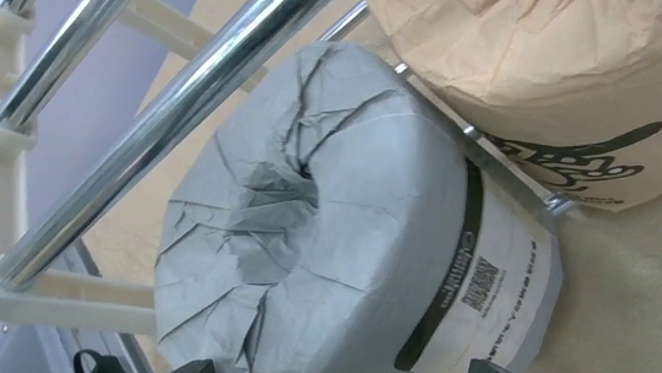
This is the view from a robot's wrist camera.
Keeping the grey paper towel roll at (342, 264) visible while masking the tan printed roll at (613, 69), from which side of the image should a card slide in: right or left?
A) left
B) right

B

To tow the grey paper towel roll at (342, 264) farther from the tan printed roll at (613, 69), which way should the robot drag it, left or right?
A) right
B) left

B

